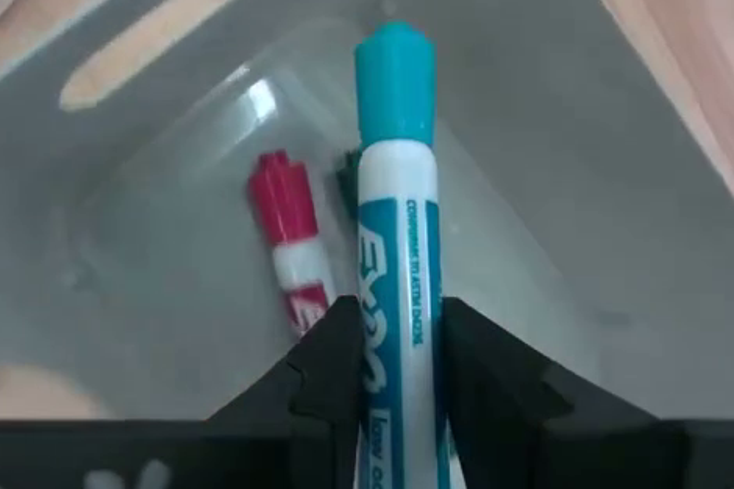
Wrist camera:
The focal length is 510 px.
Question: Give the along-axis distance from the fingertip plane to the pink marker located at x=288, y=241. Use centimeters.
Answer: 4.9 centimeters

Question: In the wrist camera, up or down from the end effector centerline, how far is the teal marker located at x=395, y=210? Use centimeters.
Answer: Up 2.6 centimeters

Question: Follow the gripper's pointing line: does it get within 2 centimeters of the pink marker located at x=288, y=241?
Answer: No

